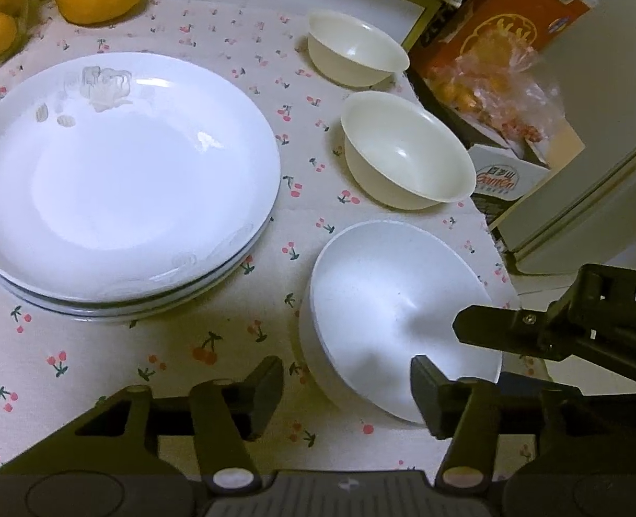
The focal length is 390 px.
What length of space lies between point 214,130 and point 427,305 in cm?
16.4

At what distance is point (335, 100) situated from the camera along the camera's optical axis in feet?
1.107

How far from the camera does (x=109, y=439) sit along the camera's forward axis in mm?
66

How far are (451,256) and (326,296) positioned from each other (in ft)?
0.237

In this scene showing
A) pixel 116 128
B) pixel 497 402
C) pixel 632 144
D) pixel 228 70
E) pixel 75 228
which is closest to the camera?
pixel 497 402

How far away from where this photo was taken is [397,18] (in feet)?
1.506

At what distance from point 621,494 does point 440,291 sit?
0.170 metres

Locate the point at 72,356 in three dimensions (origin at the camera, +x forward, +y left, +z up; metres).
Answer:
(0.152, 0.116, -0.044)

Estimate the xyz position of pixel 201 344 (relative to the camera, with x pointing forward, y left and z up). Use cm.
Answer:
(18.2, 5.8, -4.1)

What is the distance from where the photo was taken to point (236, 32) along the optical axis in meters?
0.344

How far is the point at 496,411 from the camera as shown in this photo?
79 millimetres

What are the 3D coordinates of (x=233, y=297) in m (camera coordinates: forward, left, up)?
(0.202, 0.045, -0.020)

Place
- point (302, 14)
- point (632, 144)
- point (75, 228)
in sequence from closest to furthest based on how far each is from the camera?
point (75, 228), point (302, 14), point (632, 144)

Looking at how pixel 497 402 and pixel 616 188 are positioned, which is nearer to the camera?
pixel 497 402

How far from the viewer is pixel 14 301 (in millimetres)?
151

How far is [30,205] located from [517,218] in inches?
33.87

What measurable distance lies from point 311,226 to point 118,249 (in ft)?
0.397

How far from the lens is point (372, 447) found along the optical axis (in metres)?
0.184

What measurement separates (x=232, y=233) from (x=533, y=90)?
597 millimetres

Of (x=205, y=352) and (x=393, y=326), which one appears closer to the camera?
(x=205, y=352)

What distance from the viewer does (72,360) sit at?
0.496ft

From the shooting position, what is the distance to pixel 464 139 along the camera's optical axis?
1.872 ft

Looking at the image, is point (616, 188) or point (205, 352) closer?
point (205, 352)
